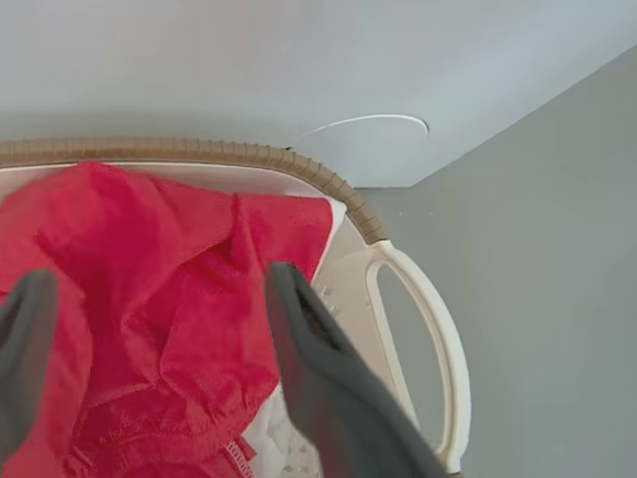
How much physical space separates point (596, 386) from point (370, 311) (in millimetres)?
329

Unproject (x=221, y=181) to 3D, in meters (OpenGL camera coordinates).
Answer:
(-0.045, 0.027, -0.253)

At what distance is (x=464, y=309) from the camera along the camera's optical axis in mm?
473

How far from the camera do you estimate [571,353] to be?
515 mm

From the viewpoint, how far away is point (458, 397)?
0.781ft

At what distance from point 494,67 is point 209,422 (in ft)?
0.797

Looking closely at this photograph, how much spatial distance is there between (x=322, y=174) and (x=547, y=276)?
13.12 inches

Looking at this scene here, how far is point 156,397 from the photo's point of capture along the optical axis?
0.207m

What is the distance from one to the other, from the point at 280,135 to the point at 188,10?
0.143m

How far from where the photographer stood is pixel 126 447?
0.674 feet

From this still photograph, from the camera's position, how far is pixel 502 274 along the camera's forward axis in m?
0.505

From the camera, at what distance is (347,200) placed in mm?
262

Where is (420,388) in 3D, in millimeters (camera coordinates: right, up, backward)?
(69, -107, -430)

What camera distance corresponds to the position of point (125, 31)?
20.4cm

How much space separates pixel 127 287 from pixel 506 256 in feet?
1.278

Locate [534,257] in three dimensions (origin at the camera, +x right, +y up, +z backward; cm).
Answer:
(18.1, -1.4, -52.9)

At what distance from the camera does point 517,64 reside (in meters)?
0.325
